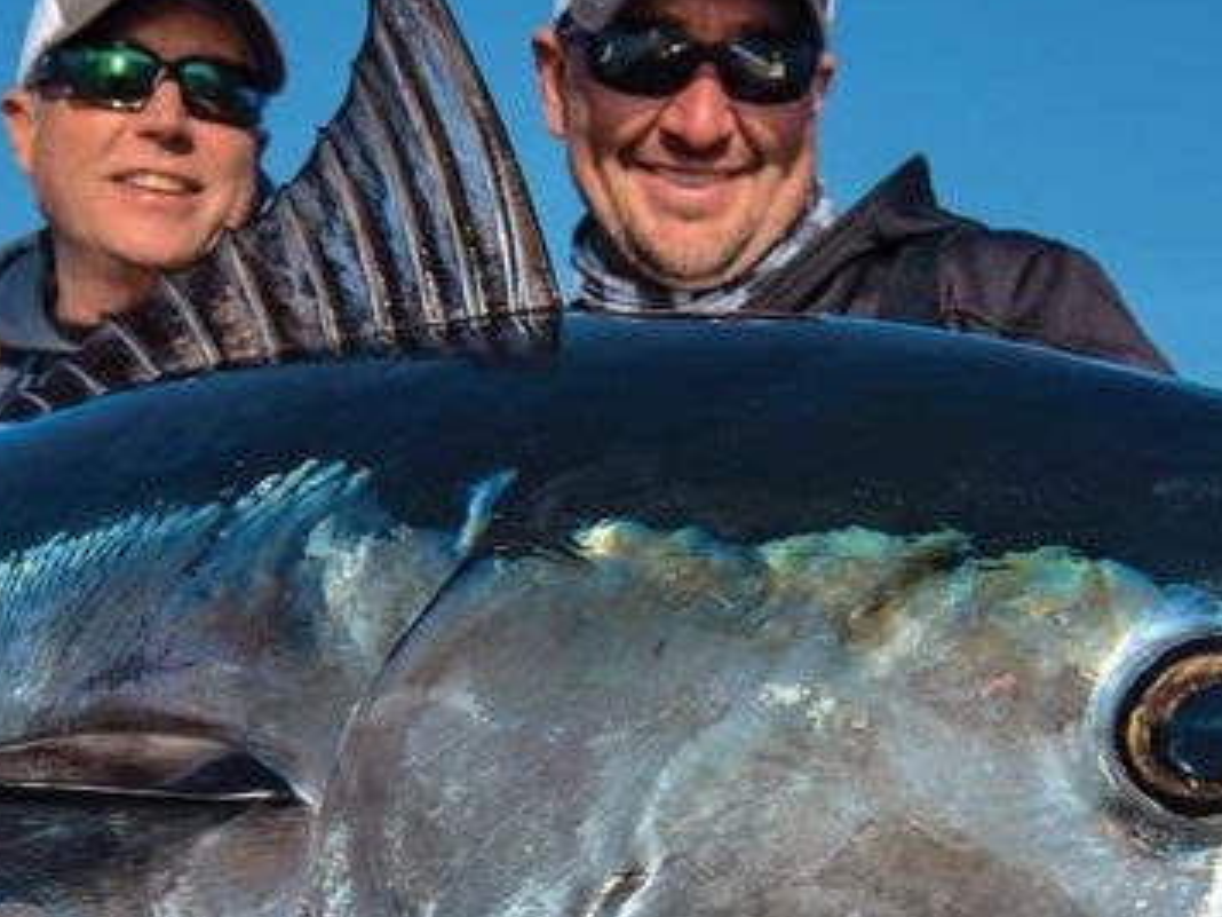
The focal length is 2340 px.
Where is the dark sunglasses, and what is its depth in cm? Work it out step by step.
Pixel: (684, 56)
Edge pixels: (588, 56), (815, 70)
Size in pixels = sqrt((815 - 588)^2 + (70 - 56)^2) = 227 px
Actual size ≈ 14.5 cm
Distance from the camera = focal length * actual size / size in pixels = 2340 * 14.5 / 227 = 149.5 cm
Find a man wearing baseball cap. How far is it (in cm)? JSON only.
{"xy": [743, 121], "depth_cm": 149.6}
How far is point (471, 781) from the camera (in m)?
0.790
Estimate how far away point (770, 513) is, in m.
0.794
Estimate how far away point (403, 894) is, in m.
0.796
